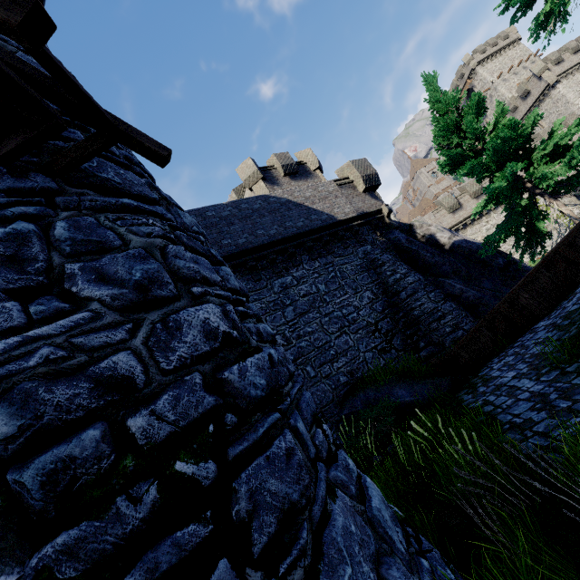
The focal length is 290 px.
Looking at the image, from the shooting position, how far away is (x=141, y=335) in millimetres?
1979

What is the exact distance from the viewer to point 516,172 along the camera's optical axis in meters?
10.9

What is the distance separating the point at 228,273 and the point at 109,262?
5.00 ft

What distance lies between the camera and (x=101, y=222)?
103 inches

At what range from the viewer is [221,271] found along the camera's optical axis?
350cm

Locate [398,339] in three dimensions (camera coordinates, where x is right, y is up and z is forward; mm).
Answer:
(4694, -2141, 12570)

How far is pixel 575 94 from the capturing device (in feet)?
134

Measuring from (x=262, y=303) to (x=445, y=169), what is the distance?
10.7 m

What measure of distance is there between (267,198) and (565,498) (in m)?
12.9

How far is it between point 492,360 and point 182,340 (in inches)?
401

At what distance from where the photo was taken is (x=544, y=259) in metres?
10.2

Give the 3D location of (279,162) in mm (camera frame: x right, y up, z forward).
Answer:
(-741, 9056, 20625)

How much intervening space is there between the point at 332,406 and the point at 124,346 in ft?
31.5

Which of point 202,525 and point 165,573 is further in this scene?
point 202,525

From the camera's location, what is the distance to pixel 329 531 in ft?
6.54

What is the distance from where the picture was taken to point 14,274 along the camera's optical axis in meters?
2.00

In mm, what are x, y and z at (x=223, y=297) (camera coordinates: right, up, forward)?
(-664, -77, 2891)

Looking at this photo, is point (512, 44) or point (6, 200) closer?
point (6, 200)

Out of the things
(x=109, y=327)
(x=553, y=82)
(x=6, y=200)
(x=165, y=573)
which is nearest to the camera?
(x=165, y=573)

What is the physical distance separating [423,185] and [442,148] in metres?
72.9

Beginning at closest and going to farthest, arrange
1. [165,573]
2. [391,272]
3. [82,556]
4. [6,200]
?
[82,556] → [165,573] → [6,200] → [391,272]

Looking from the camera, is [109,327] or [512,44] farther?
[512,44]

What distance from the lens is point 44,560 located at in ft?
4.24
